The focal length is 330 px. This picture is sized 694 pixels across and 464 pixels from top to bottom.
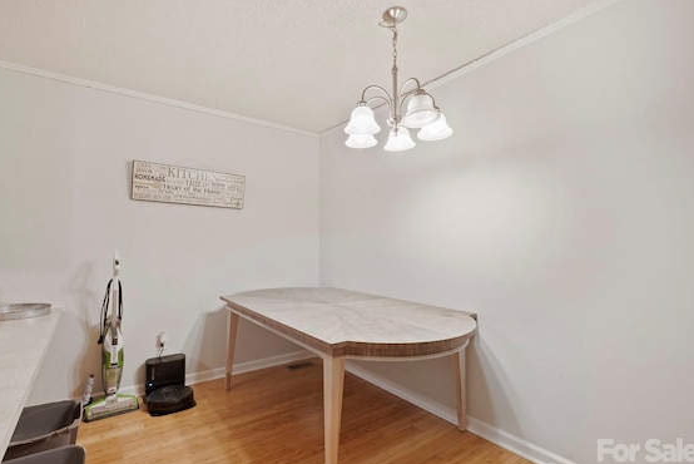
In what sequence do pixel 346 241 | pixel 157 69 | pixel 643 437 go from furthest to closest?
pixel 346 241 → pixel 157 69 → pixel 643 437

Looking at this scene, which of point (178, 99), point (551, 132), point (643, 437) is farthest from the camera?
point (178, 99)

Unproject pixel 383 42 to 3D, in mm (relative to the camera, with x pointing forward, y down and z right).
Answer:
(1971, -1093, 203)

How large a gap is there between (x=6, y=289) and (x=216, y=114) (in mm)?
1981

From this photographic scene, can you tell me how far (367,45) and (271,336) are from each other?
8.35 feet

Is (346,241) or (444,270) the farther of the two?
(346,241)

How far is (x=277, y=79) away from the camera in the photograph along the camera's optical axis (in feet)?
7.83

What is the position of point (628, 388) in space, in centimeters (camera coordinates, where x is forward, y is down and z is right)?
(156, 71, 127)

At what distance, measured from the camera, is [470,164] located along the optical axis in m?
2.20

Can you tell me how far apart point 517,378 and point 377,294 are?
3.94 feet

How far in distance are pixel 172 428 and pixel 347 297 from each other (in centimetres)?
148

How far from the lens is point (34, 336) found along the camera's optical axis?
1.49 m

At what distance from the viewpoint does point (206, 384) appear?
266 cm

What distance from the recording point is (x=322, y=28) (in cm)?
183

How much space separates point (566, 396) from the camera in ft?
5.70

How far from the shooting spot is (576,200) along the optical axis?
1750 millimetres

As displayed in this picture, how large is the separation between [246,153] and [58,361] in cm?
217

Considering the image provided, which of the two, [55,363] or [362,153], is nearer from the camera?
[55,363]

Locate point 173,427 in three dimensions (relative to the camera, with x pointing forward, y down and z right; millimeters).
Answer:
(1998, 1255, -1122)

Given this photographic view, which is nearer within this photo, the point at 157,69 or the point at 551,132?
the point at 551,132

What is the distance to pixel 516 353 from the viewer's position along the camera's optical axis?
1937 mm

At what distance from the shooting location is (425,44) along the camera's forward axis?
6.62ft

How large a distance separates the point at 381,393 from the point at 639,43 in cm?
259
